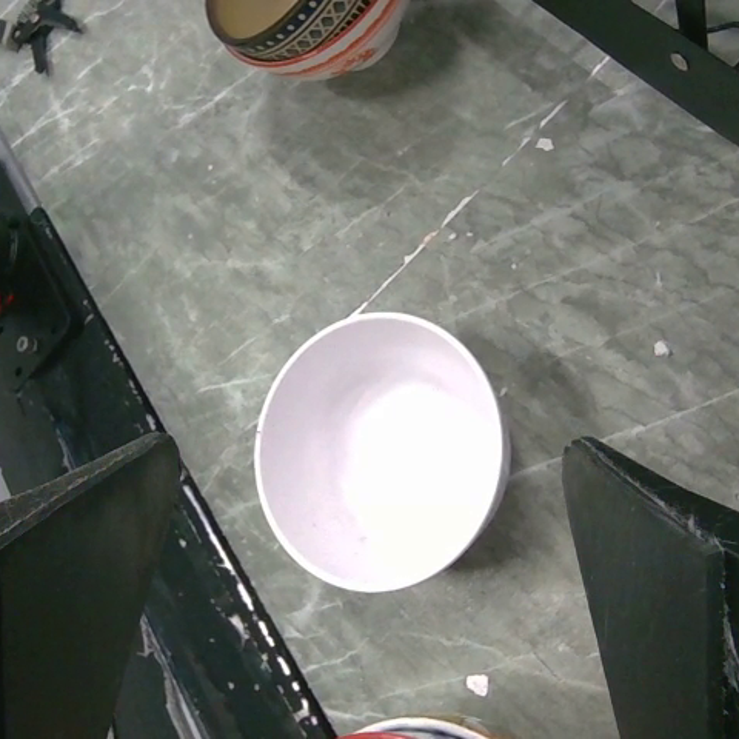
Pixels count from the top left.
- In which direction and by how much should the end effector translate sideways to align with the round ceramic bowl at pixel <362, 39>?
- 11 millimetres to the left
- Is the white bowl at pixel <381, 430> inside 400 millimetres of the manipulator's finger tips?
A. Yes B. No
- A. Yes
- How much distance separates the camera from the round ceramic bowl at pixel <362, 39>?
A. 313 millimetres B. 150 millimetres
- A. 313 millimetres
